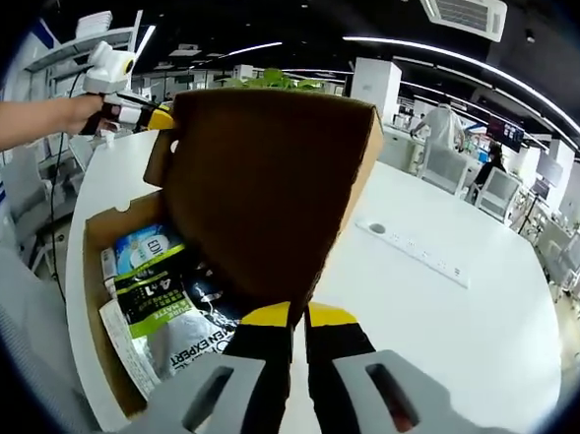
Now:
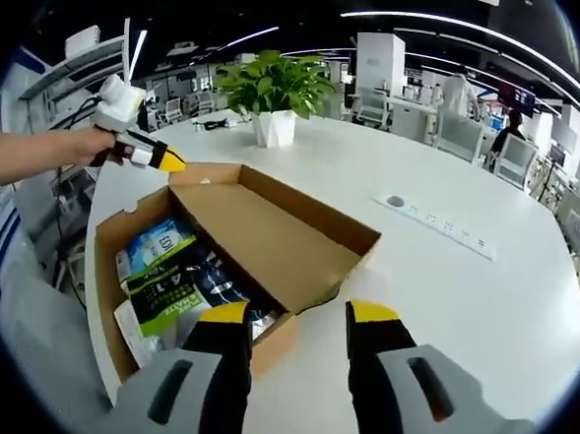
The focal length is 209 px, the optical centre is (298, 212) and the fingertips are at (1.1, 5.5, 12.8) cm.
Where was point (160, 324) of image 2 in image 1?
[149, 326]
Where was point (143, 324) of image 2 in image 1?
[131, 325]
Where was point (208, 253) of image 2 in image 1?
[198, 262]
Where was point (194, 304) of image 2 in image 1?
[184, 310]
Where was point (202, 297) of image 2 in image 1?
[192, 304]
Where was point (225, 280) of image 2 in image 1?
[215, 290]
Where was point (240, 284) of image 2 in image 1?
[230, 295]
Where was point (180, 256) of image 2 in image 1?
[170, 262]
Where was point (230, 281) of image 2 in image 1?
[221, 292]
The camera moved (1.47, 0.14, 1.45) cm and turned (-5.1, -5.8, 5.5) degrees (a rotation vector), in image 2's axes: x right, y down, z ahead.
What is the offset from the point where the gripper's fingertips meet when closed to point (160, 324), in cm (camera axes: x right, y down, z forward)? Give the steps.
Match in image 1: (149, 326)
Lens distortion: significant, but it mostly cancels in the depth
With the camera's turn undone = (149, 326) rotated by (5.1, 5.8, -5.5) degrees = (194, 308)
Parallax in x = 194 - 160 = 34 px
Pixels from centre = 194 - 298 = -104 px
Depth = (focal length × move right - pixels from centre × move ahead) / parallax = (209 × 1.47 - (-104) × 1.45) / 34 = (307.23 - (-150.8)) / 34 = 458.03 / 34 = 13.5 cm
Right of the camera ≈ -12.2 cm
Down from the camera ≈ 9.9 cm
Offset = (right, down, depth) - fingertips = (-12.2, 9.9, 13.5) - (1.1, 5.5, 12.8) = (-13.3, 4.4, 0.7) cm
Between the fingers? no
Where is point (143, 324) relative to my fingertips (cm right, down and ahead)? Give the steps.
Match in image 1: (131, 325)
Lens distortion: significant, but it mostly cancels in the depth
With the camera's turn undone = (131, 325) rotated by (5.1, 5.8, -5.5) degrees = (178, 308)
Parallax in x = 178 - 143 = 35 px
Pixels from centre = 178 - 298 = -120 px
Depth = (focal length × move right - pixels from centre × move ahead) / parallax = (209 × 1.47 - (-120) × 1.45) / 35 = (307.23 - (-174)) / 35 = 481.23 / 35 = 13.7 cm
Right of the camera ≈ -15.0 cm
Down from the camera ≈ 10.8 cm
Offset = (right, down, depth) - fingertips = (-15.0, 10.8, 13.7) - (1.1, 5.5, 12.8) = (-16.1, 5.3, 0.9) cm
Between the fingers? no
